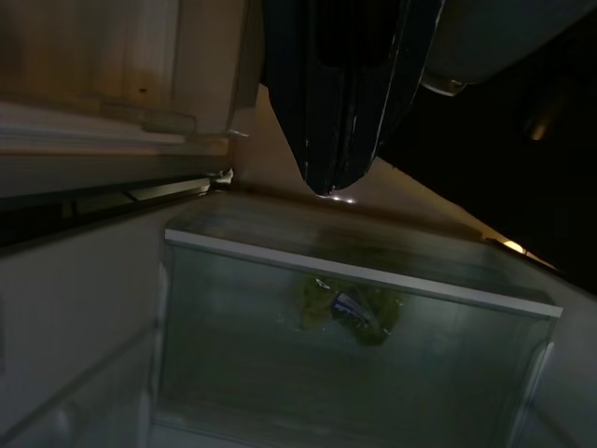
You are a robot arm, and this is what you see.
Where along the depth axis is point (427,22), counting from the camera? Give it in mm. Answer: approx. 65 millimetres
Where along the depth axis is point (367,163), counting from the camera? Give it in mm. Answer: approx. 92 millimetres
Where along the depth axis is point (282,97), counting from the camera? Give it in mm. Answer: approx. 76 millimetres
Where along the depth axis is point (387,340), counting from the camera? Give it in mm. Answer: approx. 626 millimetres
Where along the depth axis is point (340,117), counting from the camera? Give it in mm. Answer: approx. 78 millimetres
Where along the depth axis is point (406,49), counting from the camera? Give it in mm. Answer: approx. 68 millimetres
